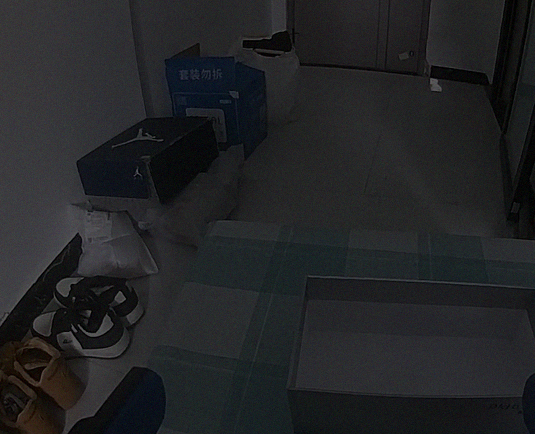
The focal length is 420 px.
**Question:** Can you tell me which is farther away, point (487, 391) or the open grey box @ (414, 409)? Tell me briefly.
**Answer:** I think point (487, 391).

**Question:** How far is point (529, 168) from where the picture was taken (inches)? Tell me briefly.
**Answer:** Point (529, 168) sits about 38.6in away.

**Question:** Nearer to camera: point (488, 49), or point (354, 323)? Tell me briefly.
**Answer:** Should be point (354, 323).

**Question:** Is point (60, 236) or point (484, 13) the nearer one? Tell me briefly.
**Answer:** Point (60, 236) is closer to the camera.

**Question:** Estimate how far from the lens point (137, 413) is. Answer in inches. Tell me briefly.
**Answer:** Its depth is about 3.5in.

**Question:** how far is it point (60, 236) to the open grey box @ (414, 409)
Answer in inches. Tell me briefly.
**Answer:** I get 41.6in.

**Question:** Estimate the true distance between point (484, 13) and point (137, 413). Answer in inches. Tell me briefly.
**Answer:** The distance is about 101.0in.

